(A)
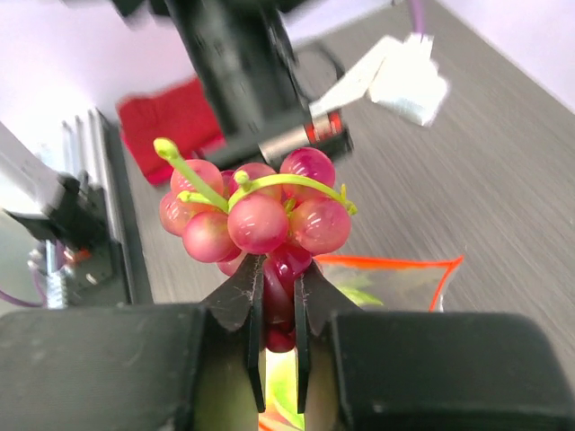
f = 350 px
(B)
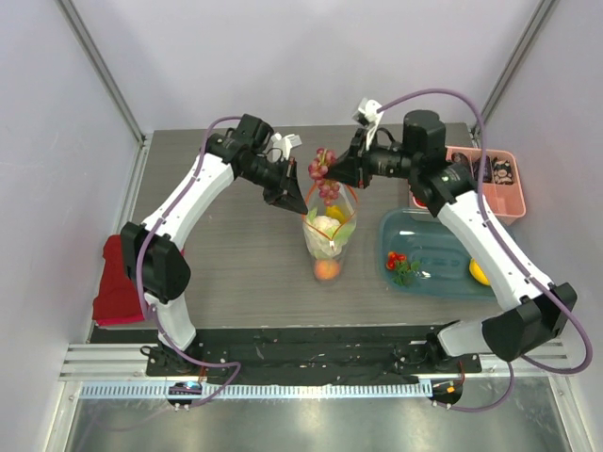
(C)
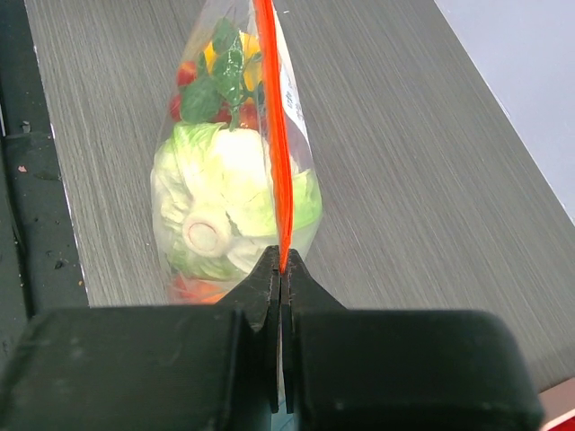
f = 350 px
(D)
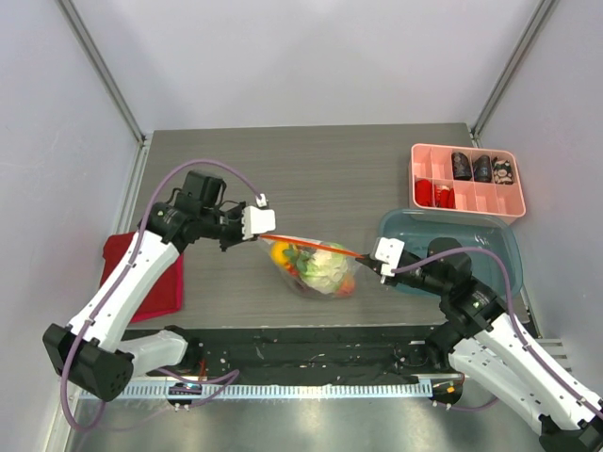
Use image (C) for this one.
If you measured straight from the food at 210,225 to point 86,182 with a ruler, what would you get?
0.195 m or so.
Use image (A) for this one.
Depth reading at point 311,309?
About 0.083 m.
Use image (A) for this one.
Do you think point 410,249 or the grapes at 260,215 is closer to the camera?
The grapes at 260,215, by the look of it.
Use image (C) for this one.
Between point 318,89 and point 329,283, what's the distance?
My estimate is 0.274 m.
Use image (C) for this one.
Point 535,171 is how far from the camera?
Point 535,171 sits about 0.599 m away.
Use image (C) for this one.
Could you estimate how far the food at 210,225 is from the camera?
It's about 0.212 m away.
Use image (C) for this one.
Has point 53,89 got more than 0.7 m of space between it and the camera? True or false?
False
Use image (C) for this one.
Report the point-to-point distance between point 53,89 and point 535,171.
0.712 m
